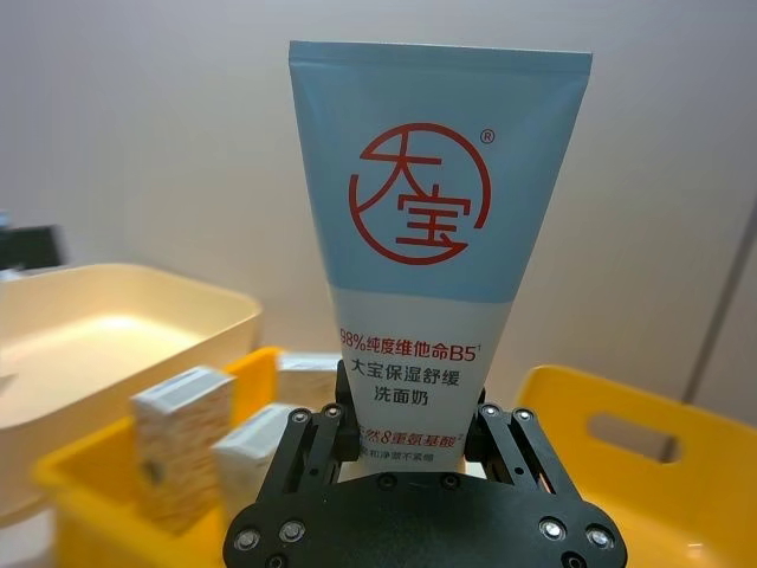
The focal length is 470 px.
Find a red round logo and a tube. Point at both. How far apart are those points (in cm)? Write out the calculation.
Red round logo: pixel (434, 210), depth ~ 12.2 cm
Tube: pixel (434, 144), depth ~ 11.5 cm
Difference across the image ~ 1.5 cm
Depth difference = 12.2 - 11.5 = 0.7 cm
Straight-line distance = sqrt(difference across the image**2 + depth difference**2) = sqrt(1.5**2 + 0.7**2) = 1.7 cm
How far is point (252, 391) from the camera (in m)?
0.453
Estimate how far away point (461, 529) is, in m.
0.108
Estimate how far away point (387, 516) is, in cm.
11.3
